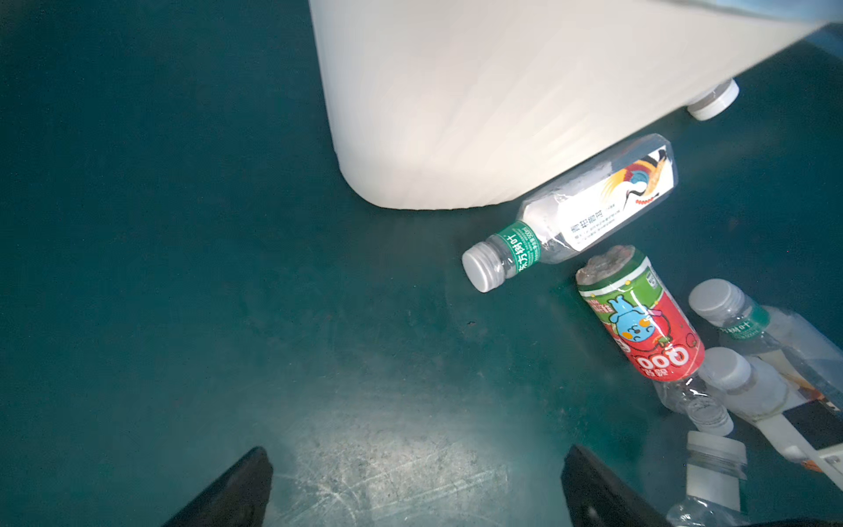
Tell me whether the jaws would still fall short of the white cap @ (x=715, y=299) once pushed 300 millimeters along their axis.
No
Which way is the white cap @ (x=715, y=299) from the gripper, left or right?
Right
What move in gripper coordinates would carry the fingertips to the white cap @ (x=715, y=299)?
Right by 316 millimeters, then down by 71 millimeters, then forward by 206 millimeters
